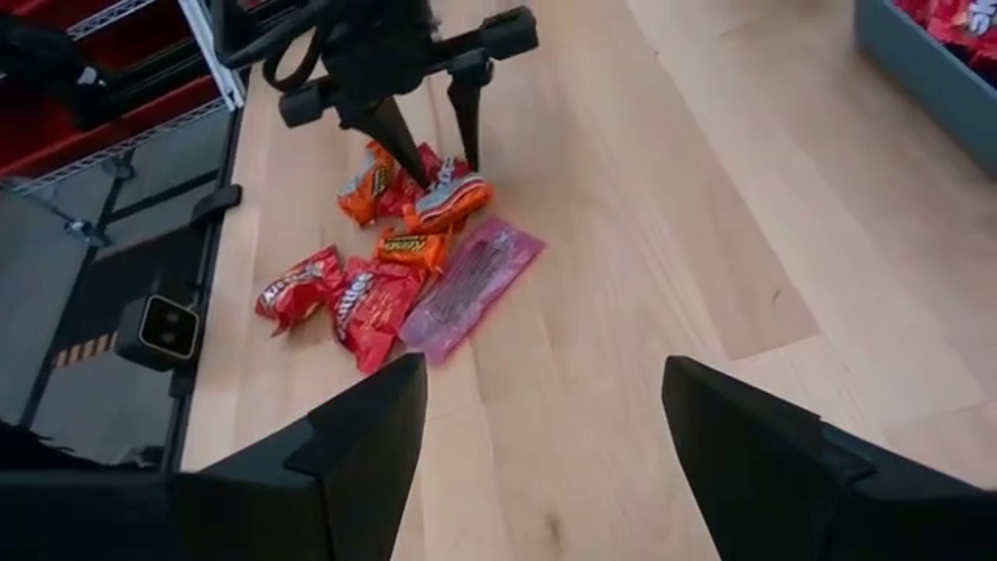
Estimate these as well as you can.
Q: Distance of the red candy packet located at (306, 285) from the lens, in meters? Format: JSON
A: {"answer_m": 0.372}
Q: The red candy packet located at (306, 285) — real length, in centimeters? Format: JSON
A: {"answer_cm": 6.5}
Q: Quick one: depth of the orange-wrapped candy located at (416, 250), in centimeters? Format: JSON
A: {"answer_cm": 35.6}
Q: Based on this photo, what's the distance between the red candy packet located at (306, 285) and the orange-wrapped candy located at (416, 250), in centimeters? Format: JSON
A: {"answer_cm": 9.0}
